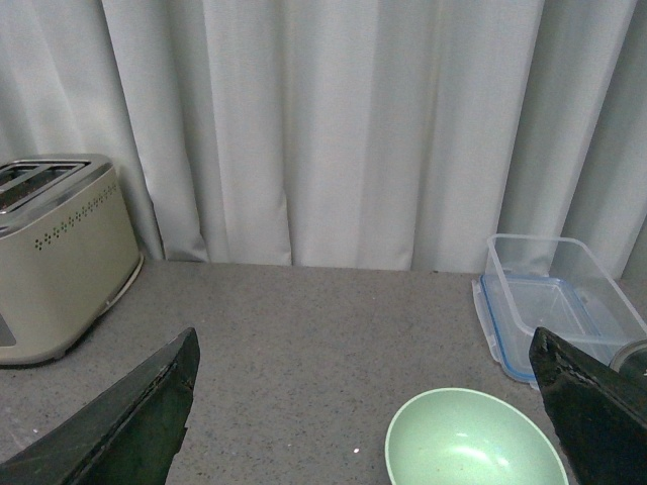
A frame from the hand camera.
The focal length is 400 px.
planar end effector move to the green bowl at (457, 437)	11.5 cm right, 26.6 cm down.
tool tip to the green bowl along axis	15.7 cm.
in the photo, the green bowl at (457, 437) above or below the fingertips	Below.
